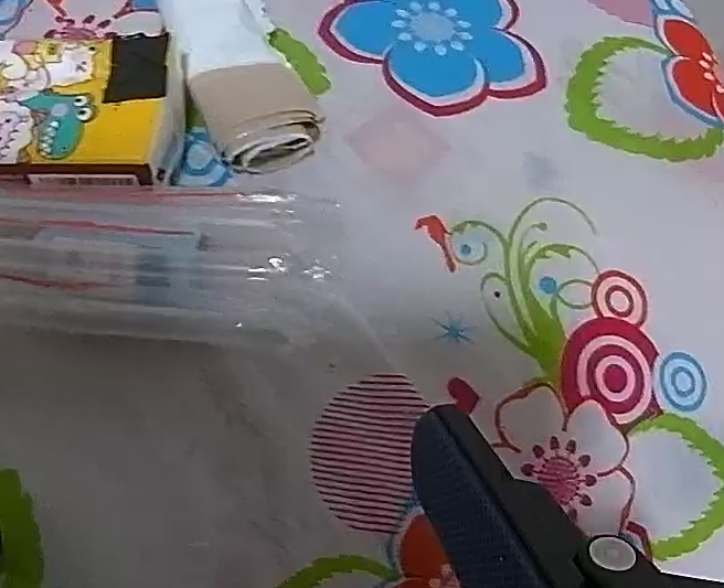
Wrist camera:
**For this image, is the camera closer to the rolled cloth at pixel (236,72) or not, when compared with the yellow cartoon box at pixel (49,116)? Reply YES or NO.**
NO.

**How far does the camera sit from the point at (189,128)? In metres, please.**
Roughly 0.194 m from the viewpoint.

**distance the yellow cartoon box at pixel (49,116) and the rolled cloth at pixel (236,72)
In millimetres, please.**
It's about 58 mm.

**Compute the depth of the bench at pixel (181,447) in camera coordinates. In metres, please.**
About 0.145 m.

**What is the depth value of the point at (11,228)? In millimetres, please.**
I'd say 148 mm.

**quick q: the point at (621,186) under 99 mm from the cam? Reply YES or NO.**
NO.

